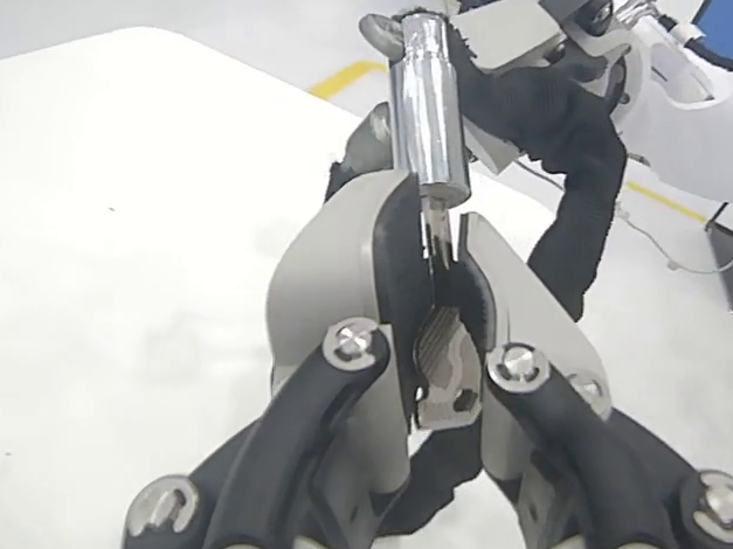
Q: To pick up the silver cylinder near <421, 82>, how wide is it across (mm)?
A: ~17 millimetres
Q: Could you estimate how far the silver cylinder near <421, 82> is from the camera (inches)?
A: ~5.5 inches
